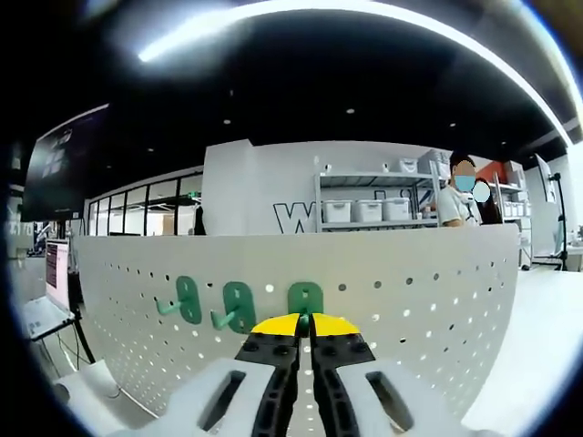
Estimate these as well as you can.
Query: how far between the spot at (447,229) and the spot at (405,345)
In m, please.
Result: about 0.1 metres
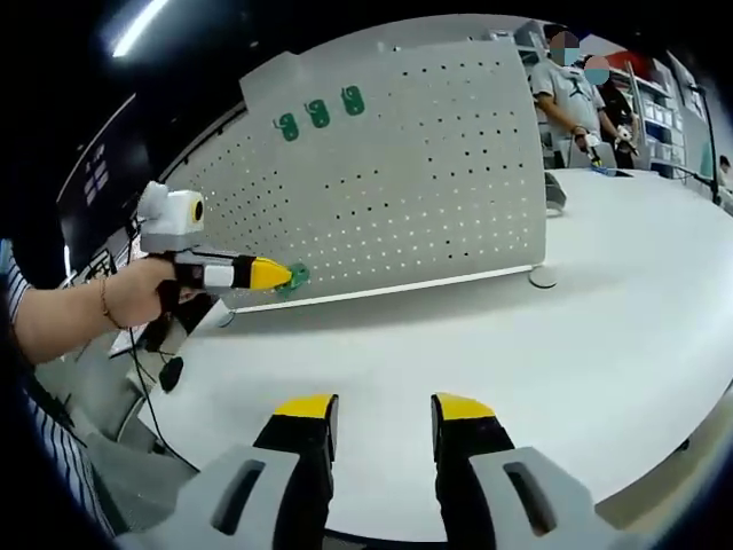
Query: how far between the spot at (460,374) and the spot at (478,415)
In m, please.
Result: about 0.2 metres
